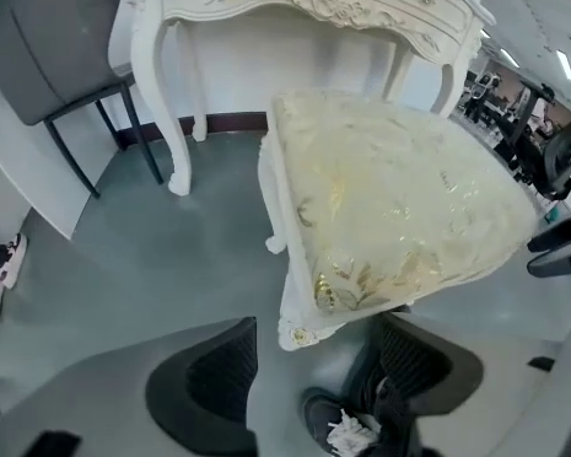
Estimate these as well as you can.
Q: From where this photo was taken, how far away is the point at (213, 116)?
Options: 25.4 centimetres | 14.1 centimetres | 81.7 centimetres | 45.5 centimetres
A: 81.7 centimetres
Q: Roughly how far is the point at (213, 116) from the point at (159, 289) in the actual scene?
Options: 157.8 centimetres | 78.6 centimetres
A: 78.6 centimetres
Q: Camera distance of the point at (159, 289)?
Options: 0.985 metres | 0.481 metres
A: 0.481 metres
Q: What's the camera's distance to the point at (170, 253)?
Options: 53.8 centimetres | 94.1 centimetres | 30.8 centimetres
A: 53.8 centimetres
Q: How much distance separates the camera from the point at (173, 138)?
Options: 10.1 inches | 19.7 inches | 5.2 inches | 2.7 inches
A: 19.7 inches
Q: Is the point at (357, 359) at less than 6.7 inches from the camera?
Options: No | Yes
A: No
